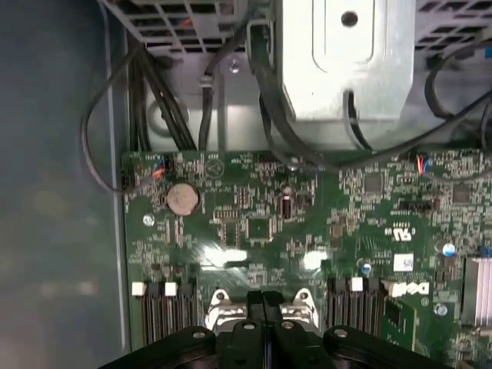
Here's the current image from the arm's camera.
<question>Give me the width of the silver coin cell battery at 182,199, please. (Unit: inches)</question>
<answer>0.8</answer>
